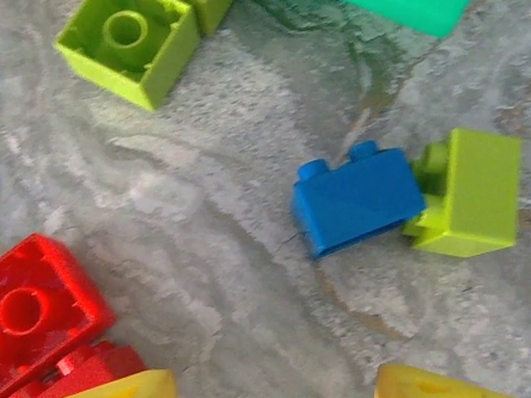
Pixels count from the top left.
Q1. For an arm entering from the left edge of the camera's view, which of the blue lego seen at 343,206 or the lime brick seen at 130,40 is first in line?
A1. The lime brick.

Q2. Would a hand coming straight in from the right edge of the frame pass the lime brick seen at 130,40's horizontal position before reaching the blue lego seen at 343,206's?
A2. No.

